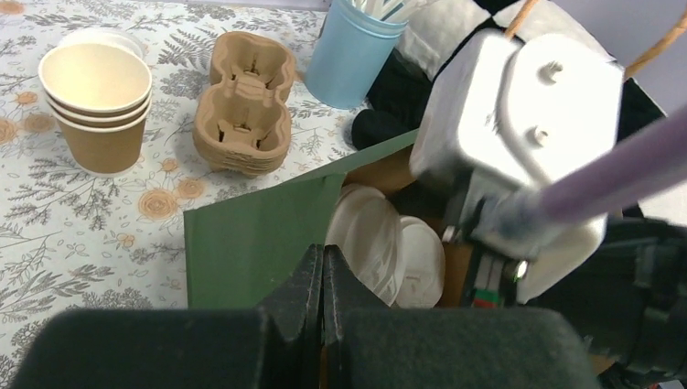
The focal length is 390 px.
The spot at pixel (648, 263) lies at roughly 139 mm from the camera.
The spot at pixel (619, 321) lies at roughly 140 mm from the camera.
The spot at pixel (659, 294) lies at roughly 135 mm from the camera.
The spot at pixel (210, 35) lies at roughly 612 mm from the camera.
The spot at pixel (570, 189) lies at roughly 72 mm from the camera.
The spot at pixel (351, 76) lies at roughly 586 mm from the camera.
